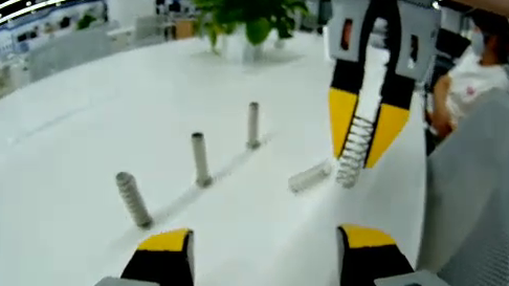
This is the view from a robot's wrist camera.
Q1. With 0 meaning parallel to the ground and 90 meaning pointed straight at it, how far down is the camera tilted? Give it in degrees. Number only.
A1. 34

